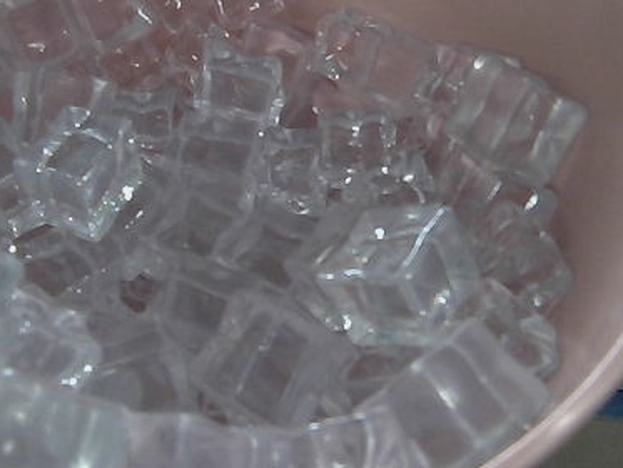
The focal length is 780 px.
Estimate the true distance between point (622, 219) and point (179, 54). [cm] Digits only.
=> 13.6
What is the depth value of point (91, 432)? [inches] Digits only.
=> 5.2
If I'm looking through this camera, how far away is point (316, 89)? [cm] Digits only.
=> 23.1
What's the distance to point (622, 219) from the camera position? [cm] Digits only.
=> 16.3
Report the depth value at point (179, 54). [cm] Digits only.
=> 23.3
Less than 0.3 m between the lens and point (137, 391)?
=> yes
